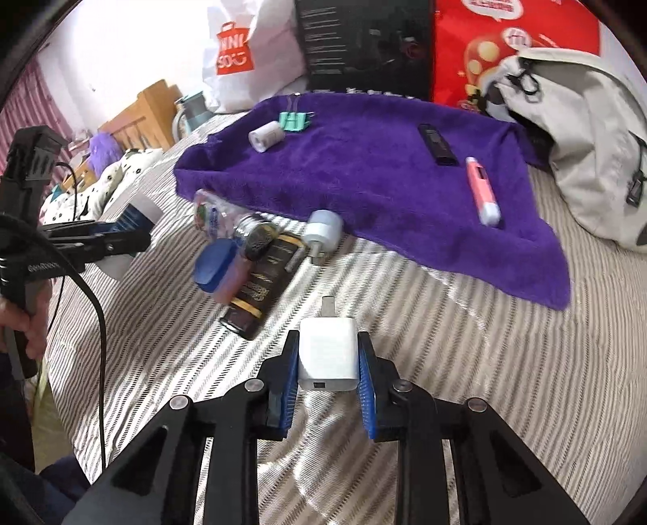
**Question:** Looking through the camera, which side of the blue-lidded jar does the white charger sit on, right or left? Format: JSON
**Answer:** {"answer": "right"}

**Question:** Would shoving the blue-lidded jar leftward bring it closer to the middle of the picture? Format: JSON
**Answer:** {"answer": "no"}

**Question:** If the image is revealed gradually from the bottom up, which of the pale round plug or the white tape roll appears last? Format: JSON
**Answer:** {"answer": "the white tape roll"}

